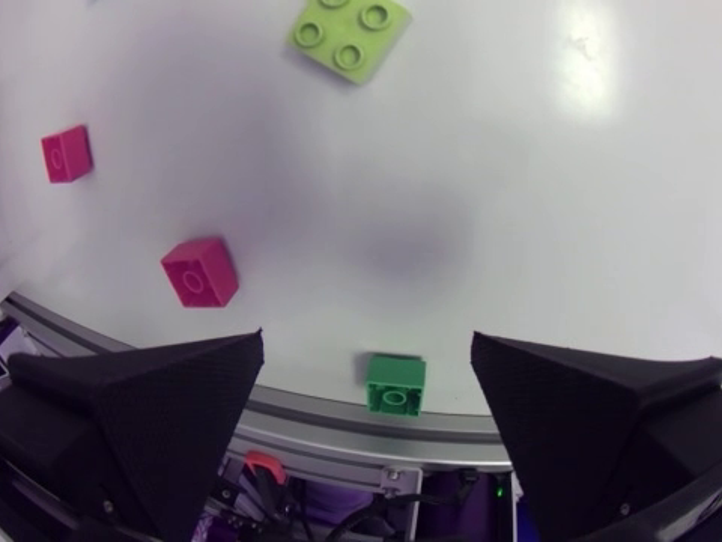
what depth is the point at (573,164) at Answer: About 11.8 cm.
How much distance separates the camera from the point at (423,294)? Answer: About 16.9 cm.
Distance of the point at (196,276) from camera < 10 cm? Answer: No.
